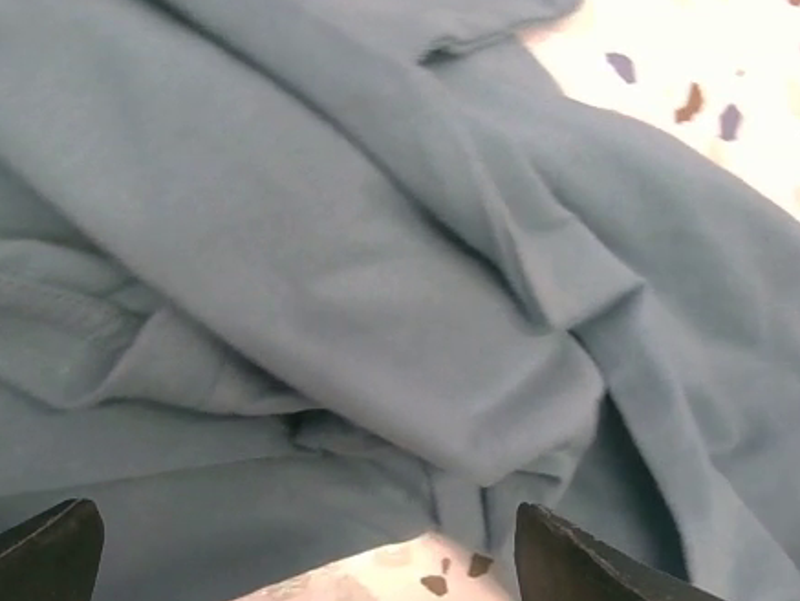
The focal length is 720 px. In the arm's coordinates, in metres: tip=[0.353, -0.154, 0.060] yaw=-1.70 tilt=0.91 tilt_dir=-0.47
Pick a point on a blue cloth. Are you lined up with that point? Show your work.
Blue cloth: pixel (50, 301)
Going straight down, the gripper lands at: (239, 488)
Error right in the picture ≈ -0.048 m
Error up in the picture ≈ 0.047 m
Picture right, in the arm's axes = (cos(yaw), sin(yaw)) = (cos(-1.70), sin(-1.70)) = (-0.129, -0.992)
Picture up, in the arm's axes = (-sin(yaw), cos(yaw)) = (0.992, -0.129)
Move = error right × picture right + error up × picture up = -0.048 × (-0.129, -0.992) + 0.047 × (0.992, -0.129) = (0.053, 0.042) m
New position = tip + move = (0.353, -0.154) + (0.053, 0.042) = (0.406, -0.112) m
Length of the move = √(0.053² + 0.042²) = 0.068 m
Lined up (within 0.02 m)? 0.068 ≥ 0.02, so no
